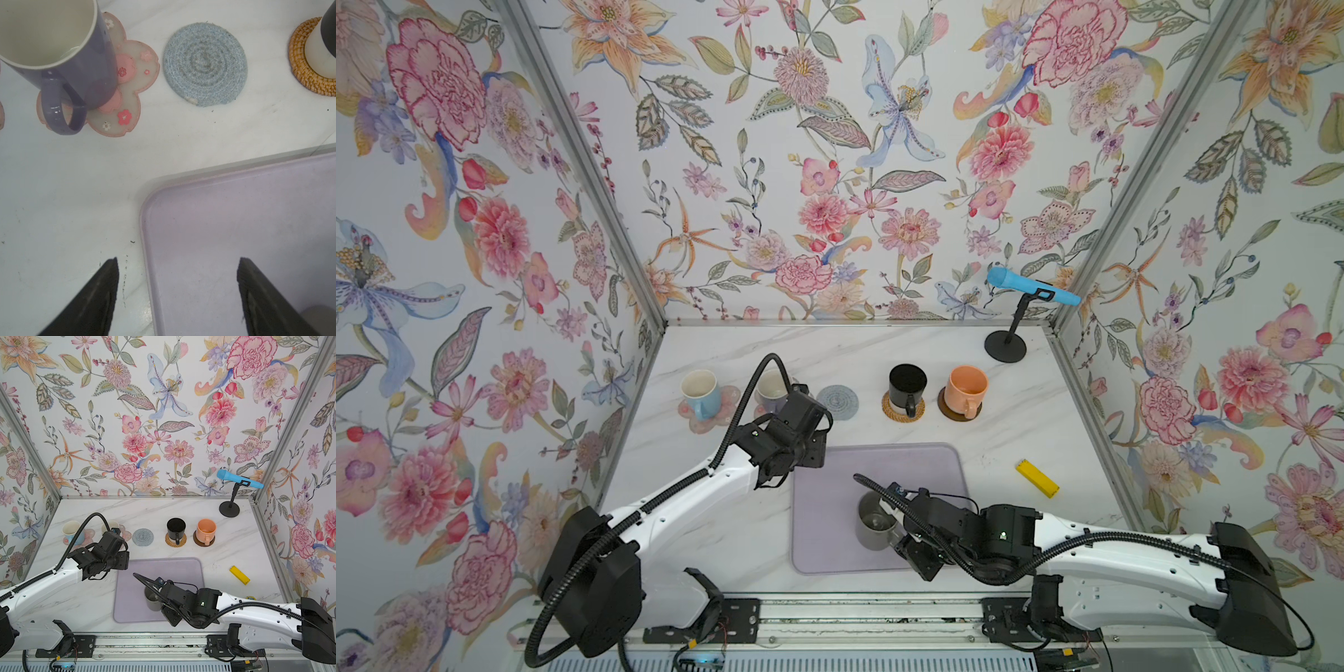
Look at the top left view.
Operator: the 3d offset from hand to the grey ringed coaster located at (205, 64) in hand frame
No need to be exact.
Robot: Right: 1 inch, up: 3 inches and forward: 8 inches.
